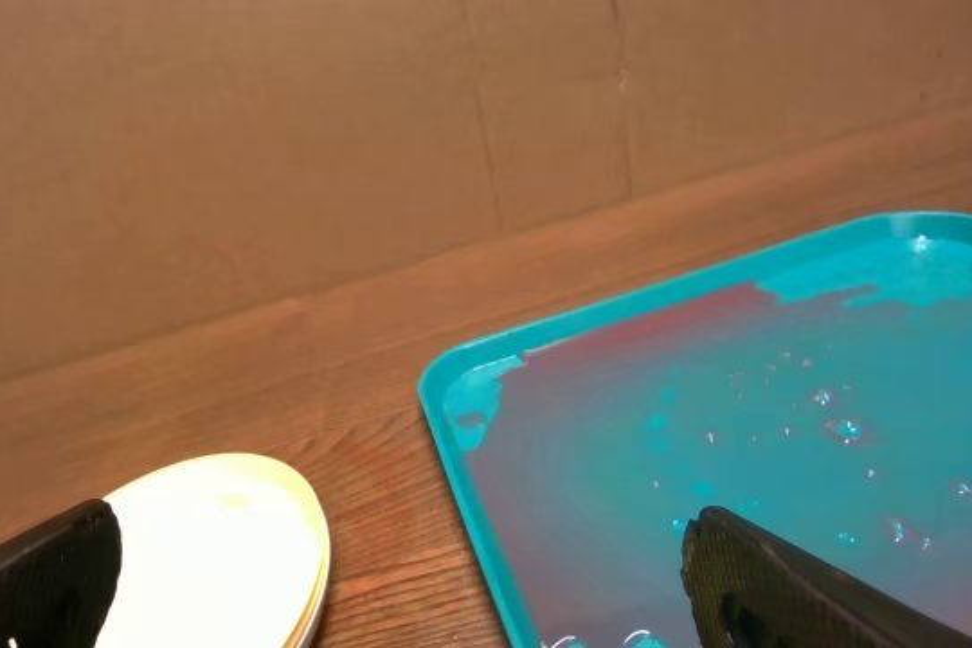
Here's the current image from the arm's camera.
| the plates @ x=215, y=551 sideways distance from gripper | Left 10.7 cm. |
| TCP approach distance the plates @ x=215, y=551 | 16.7 cm. |
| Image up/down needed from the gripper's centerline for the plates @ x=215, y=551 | Down. |
